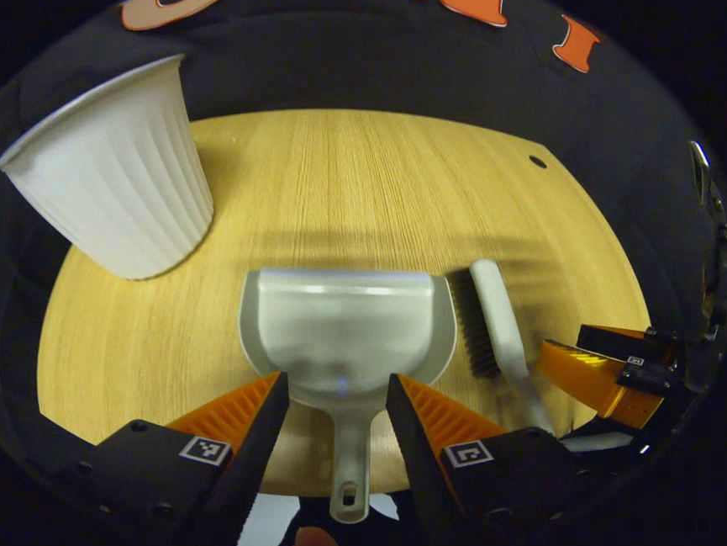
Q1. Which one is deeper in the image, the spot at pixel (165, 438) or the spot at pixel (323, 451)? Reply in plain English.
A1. The farther one is the spot at pixel (323, 451).

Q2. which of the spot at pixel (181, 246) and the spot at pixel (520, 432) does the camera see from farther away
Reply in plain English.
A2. I think the spot at pixel (181, 246).

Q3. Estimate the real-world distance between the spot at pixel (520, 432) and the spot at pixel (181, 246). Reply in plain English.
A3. Around 26.9 centimetres.

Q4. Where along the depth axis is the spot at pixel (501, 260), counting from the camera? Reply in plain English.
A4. Looks like 26.5 centimetres.

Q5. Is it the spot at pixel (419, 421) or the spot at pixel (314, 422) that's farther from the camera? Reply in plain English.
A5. The spot at pixel (314, 422) is the more distant one.

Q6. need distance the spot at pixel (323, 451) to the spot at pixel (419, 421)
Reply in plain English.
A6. The distance is about 11.2 centimetres.

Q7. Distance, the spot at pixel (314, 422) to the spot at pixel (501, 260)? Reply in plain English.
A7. approx 25.0 centimetres

